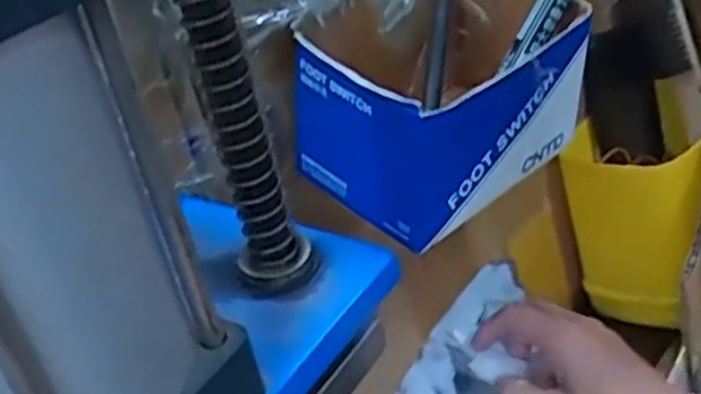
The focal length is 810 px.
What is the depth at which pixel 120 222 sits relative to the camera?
21.9cm

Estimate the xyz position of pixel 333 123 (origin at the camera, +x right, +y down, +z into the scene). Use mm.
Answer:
(-7, -31, 347)

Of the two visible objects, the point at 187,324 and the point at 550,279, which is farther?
the point at 550,279

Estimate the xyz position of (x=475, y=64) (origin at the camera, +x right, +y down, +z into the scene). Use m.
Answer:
(0.069, -0.072, 0.441)

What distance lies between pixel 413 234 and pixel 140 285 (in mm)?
139

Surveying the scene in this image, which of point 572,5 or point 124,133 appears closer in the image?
point 124,133

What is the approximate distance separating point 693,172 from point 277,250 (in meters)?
0.312

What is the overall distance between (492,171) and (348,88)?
7.7 cm

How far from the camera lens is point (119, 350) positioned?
22.9 cm

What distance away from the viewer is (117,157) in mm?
214

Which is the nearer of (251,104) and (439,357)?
(251,104)

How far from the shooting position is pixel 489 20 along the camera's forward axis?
0.410 meters

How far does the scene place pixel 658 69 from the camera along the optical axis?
59.2cm

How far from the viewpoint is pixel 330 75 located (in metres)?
0.331

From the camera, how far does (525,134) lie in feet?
1.187

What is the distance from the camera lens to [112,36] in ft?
0.660

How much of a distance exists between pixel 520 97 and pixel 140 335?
0.189 meters

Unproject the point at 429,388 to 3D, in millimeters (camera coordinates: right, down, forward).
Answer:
(53, 128, 536)

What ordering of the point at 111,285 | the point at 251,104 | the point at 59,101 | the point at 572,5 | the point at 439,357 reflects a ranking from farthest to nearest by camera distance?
the point at 439,357, the point at 572,5, the point at 251,104, the point at 111,285, the point at 59,101

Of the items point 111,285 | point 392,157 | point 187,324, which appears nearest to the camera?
point 111,285

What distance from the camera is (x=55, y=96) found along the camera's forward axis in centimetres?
19.6

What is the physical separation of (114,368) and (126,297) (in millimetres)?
20

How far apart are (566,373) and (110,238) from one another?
1.060ft
